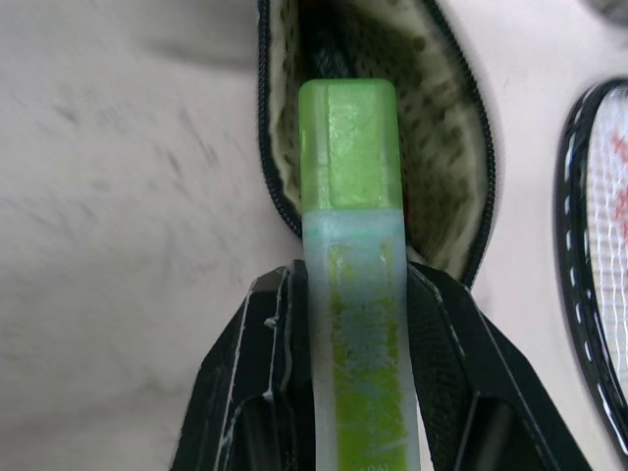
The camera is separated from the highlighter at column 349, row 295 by 8.8 cm.
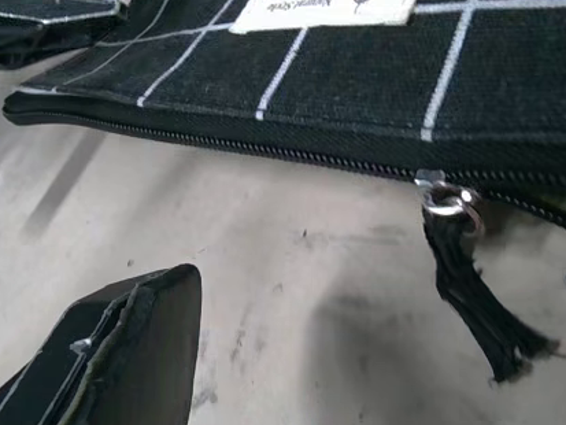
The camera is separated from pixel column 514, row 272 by 10.1 cm.
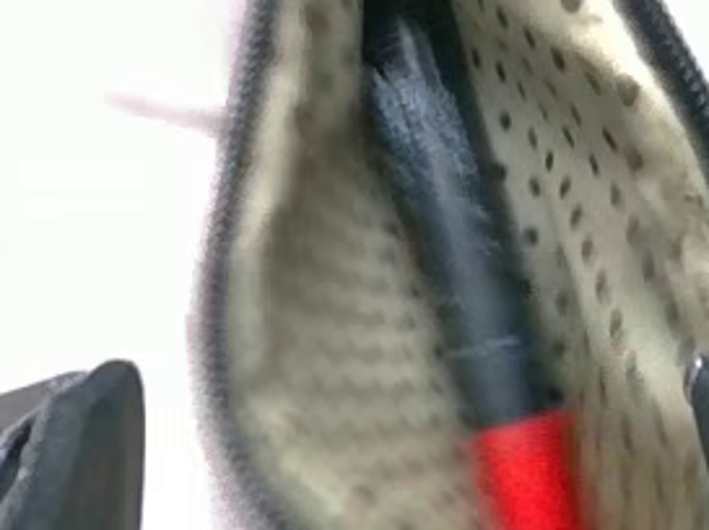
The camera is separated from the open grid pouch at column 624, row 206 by 15.2 cm.
